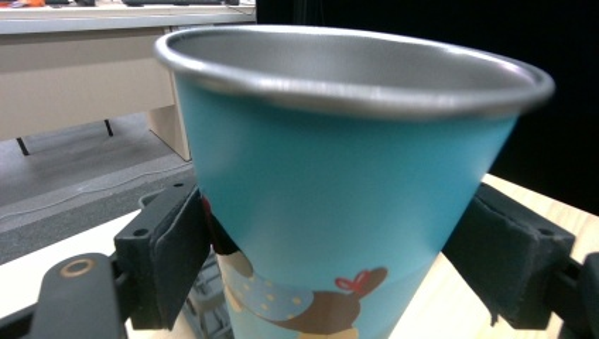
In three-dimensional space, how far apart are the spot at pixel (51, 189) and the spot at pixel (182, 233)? 180.9 centimetres.
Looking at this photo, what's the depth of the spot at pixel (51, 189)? 146.2 centimetres.
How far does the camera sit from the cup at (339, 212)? 5.3 centimetres.
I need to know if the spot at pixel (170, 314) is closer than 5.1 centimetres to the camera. No.
